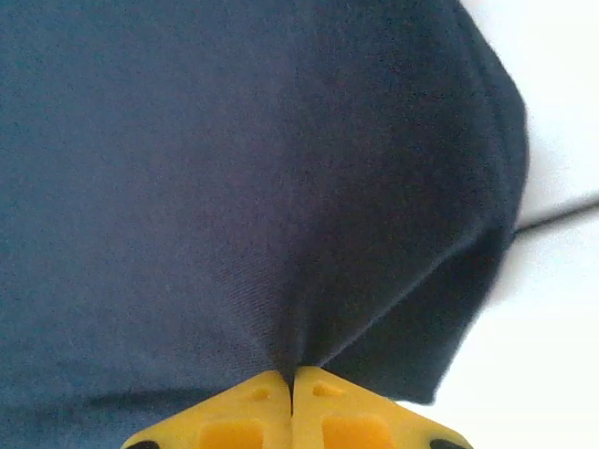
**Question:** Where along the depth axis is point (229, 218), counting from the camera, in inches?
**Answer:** 5.8 in

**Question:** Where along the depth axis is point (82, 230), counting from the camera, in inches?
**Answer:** 6.8 in

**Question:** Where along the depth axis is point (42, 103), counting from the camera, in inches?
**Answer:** 7.0 in

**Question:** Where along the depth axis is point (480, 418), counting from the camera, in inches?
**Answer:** 5.2 in

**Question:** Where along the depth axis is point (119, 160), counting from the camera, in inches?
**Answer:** 6.5 in

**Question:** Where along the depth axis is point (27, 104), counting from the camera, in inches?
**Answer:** 7.1 in

